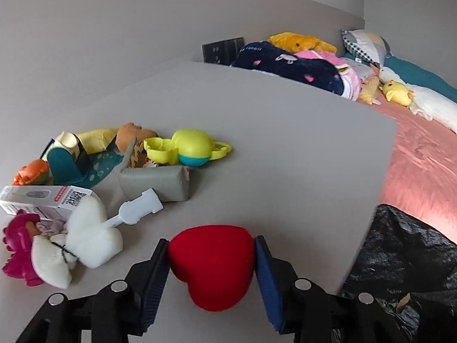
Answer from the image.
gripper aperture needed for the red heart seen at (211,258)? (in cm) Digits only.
4.1
